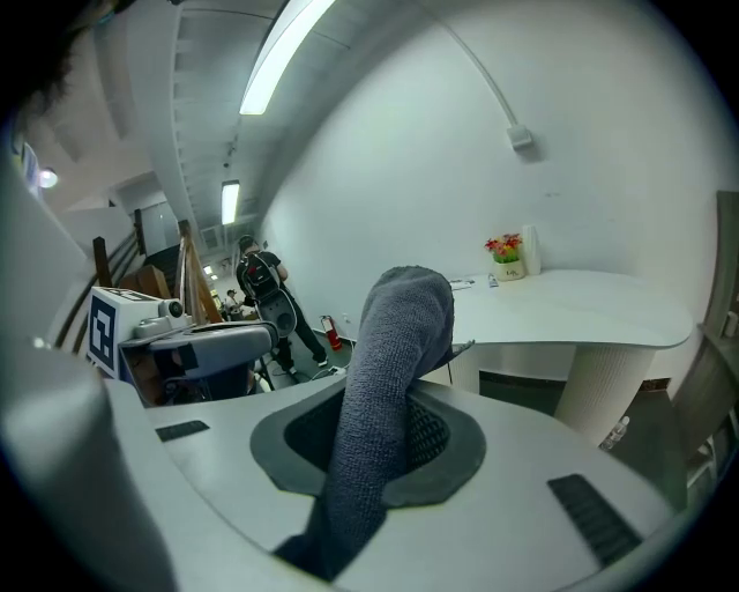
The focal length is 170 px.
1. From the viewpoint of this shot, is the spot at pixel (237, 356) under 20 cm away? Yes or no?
yes
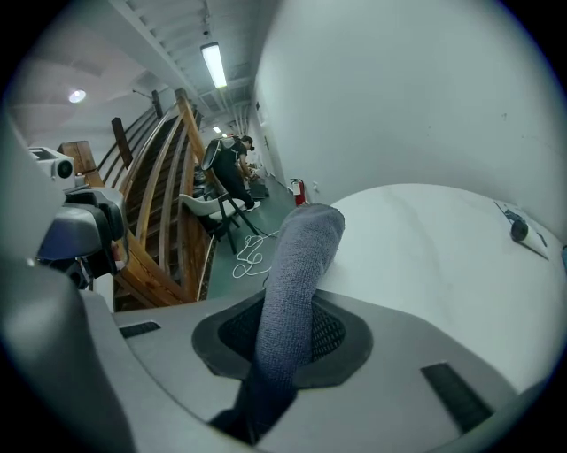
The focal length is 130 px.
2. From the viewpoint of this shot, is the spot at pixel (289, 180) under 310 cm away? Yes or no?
yes
